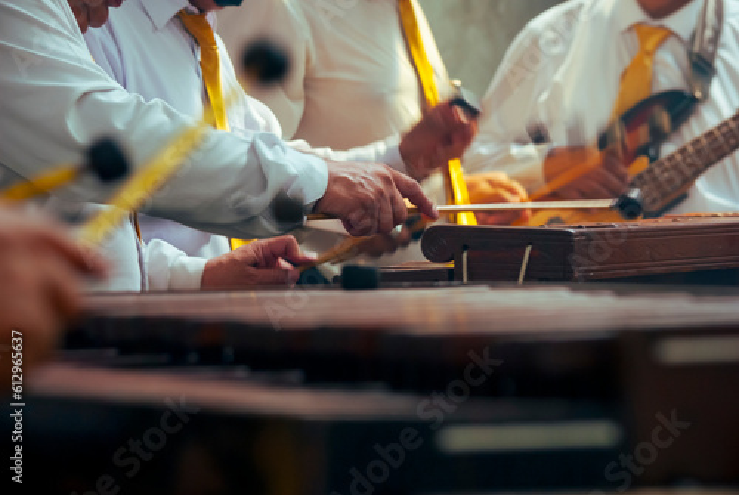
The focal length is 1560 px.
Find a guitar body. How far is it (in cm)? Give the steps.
Position in the image: (633, 147)
Edges: (538, 225), (685, 92)
Span in pixels = sqrt((685 - 538)^2 + (225 - 92)^2) = 198 px
Actual span ≈ 43.9 cm
Distance from the camera = focal length * actual span / span in pixels = 1560 * 43.9 / 198 = 345.9 cm
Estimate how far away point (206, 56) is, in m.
2.48
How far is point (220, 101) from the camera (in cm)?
247.1
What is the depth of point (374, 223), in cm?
208.6
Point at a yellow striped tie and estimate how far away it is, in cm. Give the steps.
Position in the image: (209, 73)
Edges: (197, 14), (244, 244)
Span in pixels = sqrt((244 - 197)^2 + (244 - 14)^2) = 235 px
Actual span ≈ 37.2 cm
Distance from the camera = focal length * actual span / span in pixels = 1560 * 37.2 / 235 = 246.9 cm
